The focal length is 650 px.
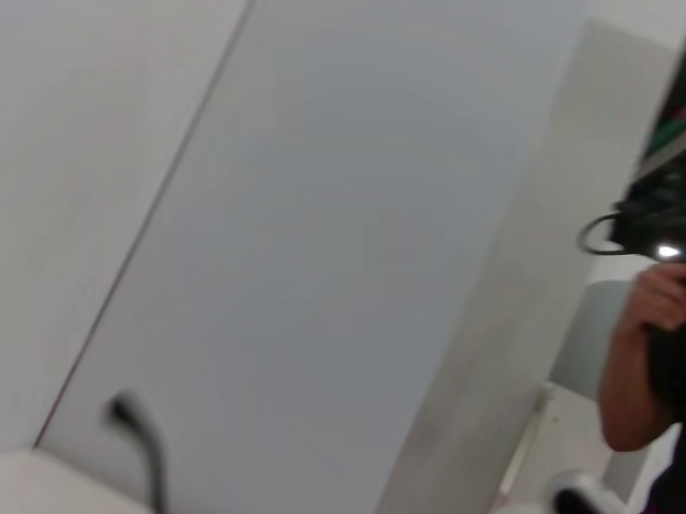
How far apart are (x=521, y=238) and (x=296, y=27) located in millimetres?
919

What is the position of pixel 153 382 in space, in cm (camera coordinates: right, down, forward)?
(-20.2, 13.7, 73.0)

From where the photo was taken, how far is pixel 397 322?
29.28 inches

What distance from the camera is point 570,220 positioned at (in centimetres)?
153.4

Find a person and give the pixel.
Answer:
(642, 320)

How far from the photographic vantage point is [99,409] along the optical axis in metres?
0.727

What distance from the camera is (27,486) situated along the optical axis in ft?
2.042

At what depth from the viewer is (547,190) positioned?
1.530 m

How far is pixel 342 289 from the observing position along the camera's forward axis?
74.3 centimetres

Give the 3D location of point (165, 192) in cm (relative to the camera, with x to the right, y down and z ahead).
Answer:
(-19.3, -7.7, 74.3)

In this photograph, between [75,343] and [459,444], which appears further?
[459,444]

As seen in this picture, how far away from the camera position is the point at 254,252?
0.742 meters

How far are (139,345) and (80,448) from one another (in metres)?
0.128

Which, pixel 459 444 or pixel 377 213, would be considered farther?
pixel 459 444

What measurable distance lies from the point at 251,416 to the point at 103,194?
28.7 cm

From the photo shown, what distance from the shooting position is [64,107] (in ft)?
1.760

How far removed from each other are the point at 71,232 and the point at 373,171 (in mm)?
330
